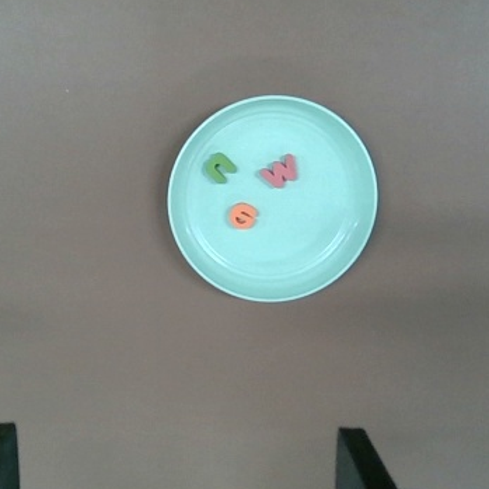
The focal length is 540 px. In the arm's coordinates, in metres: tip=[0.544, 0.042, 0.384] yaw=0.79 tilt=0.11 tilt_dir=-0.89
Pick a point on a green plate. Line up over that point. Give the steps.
Green plate: at (318, 247)
Spot straight below the gripper: (207, 215)
Gap right in the picture ≈ 0.111 m
Gap up in the picture ≈ -0.034 m
Picture right, in the arm's axes = (cos(yaw), sin(yaw)) = (cos(0.79), sin(0.79)) = (0.704, 0.710)
Picture up, in the arm's axes = (-sin(yaw), cos(yaw)) = (-0.710, 0.704)
Move = gap right × picture right + gap up × picture up = 0.111 × (0.704, 0.710) + (-0.034) × (-0.710, 0.704) = (0.102, 0.055) m
Target = tip + move = (0.544, 0.042) + (0.102, 0.055) = (0.646, 0.097) m
Length of the move = √(0.102² + 0.055²) = 0.116 m
Lined up already (within 0.02 m)? 0.116 ≥ 0.02, so no
